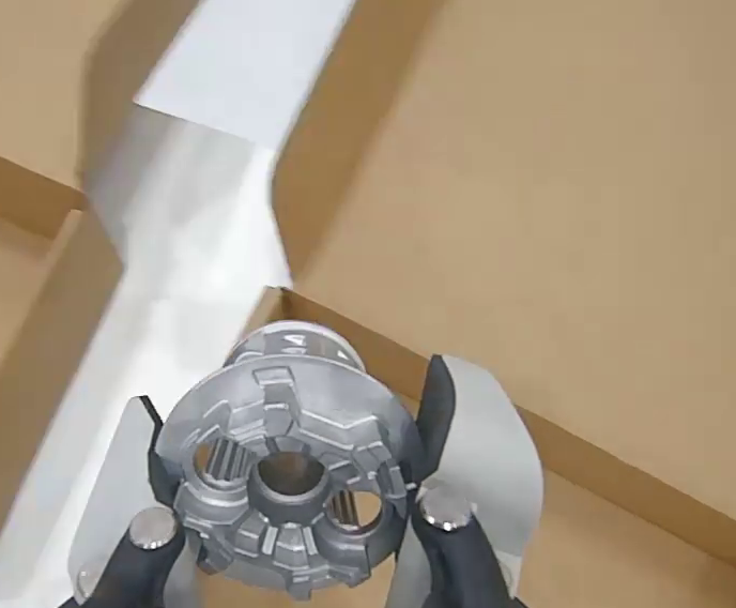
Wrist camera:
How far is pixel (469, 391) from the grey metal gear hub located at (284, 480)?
46 mm.
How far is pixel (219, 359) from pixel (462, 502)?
221 mm.
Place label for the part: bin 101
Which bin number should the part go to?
The part should go to bin 101.
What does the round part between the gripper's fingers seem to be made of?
Grey metal
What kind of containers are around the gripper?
Open cardboard boxes
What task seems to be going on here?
A gripper is holding a round part above some open boxes, seemingly to move it into or out of one.
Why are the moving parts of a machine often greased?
Grease reduces friction and wear between parts that rub against each other.
